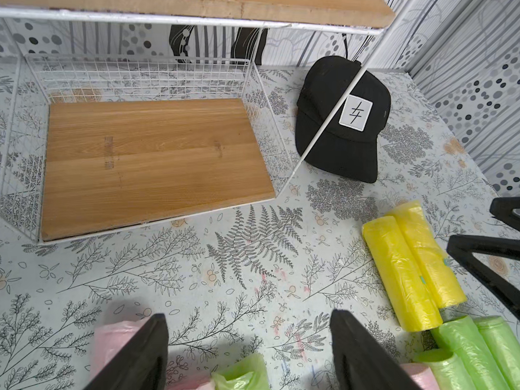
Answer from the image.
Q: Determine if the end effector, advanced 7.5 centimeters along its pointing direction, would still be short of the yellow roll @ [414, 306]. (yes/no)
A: yes
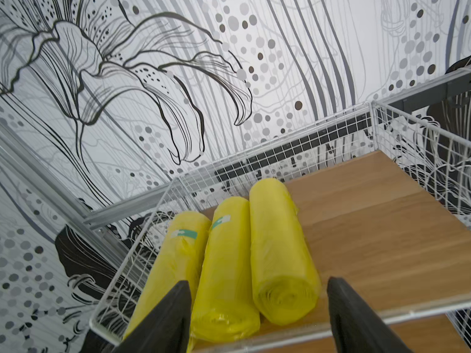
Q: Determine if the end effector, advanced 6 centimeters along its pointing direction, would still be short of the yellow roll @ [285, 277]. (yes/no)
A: no
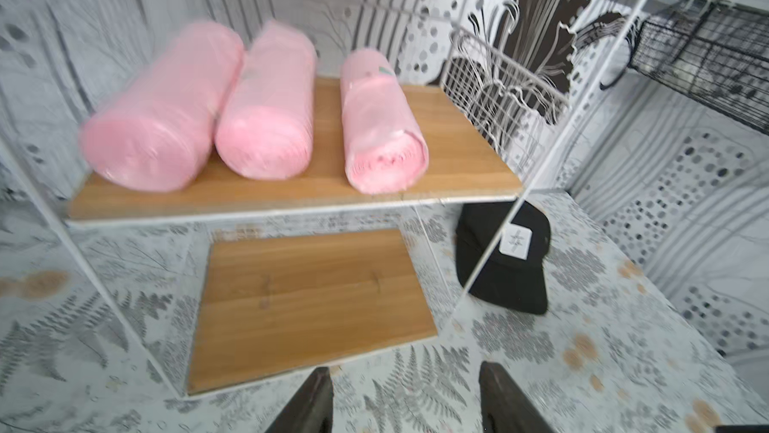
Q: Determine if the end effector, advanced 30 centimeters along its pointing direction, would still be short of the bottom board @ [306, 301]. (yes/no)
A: no
